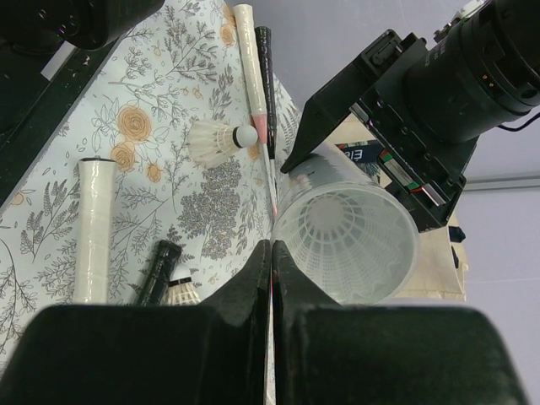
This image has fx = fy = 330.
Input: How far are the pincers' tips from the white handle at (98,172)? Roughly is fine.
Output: 0.20 m
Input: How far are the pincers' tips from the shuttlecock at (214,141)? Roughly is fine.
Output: 0.28 m
